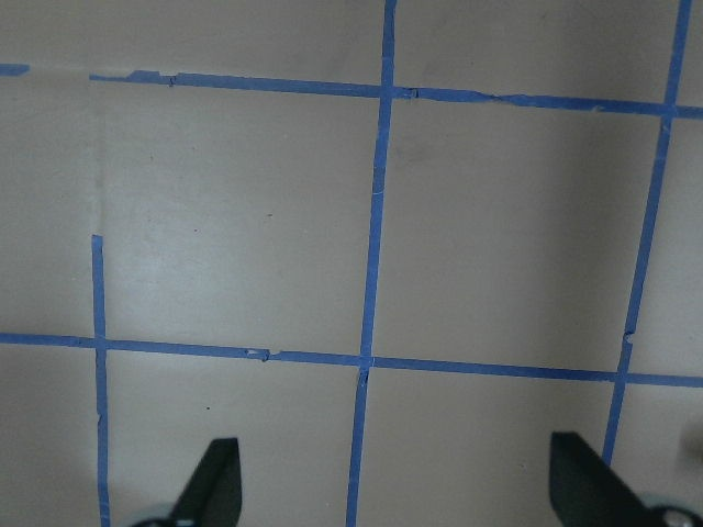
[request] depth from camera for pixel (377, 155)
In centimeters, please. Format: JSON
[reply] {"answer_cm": 43.8}
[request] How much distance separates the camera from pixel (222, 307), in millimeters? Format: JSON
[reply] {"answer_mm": 466}
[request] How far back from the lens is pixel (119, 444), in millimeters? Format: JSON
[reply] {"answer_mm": 493}
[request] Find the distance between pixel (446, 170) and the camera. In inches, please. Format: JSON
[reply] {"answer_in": 17.3}
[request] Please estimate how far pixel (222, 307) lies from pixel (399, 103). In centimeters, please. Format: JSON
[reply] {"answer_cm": 24.0}
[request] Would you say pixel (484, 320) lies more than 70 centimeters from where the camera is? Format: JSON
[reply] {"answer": false}
